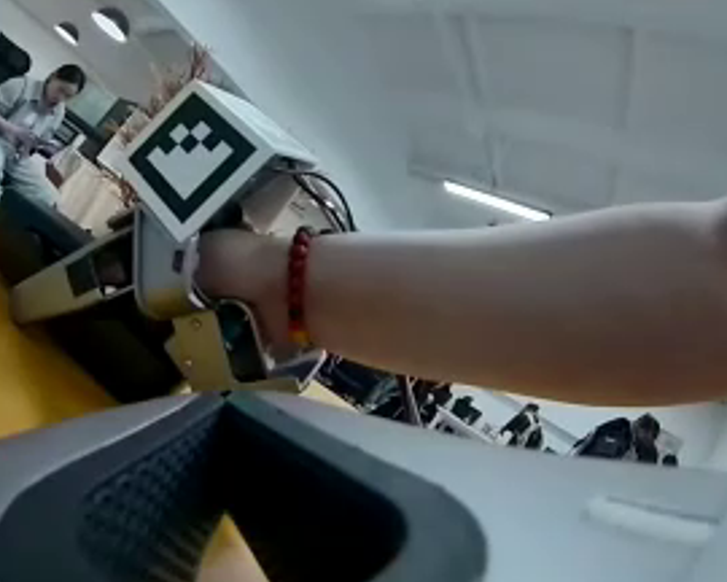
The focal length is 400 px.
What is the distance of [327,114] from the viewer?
4.726m

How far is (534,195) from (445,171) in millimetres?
1433

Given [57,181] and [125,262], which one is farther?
[57,181]

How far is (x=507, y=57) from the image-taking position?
361.5 cm

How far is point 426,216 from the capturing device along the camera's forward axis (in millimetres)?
7233

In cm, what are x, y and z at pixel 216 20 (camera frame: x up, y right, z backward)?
(241.0, -119.3, -291.3)

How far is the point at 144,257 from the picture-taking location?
19.9 cm

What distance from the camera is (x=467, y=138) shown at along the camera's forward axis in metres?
5.279

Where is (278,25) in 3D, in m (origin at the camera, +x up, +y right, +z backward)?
(2.728, -0.740, -3.557)

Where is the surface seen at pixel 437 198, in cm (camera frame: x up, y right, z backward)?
(153.7, 129.6, -700.6)

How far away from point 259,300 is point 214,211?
5.6 centimetres

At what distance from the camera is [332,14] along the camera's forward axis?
3904 mm

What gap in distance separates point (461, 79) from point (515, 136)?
0.982m

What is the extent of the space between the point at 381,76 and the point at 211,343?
211.79 inches

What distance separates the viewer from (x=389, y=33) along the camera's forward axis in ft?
13.168

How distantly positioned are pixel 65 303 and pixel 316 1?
467.8 cm

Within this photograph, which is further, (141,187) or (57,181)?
(57,181)

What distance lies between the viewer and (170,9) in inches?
97.77

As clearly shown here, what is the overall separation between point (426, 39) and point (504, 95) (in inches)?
40.68

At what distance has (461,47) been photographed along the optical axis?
3.749 metres
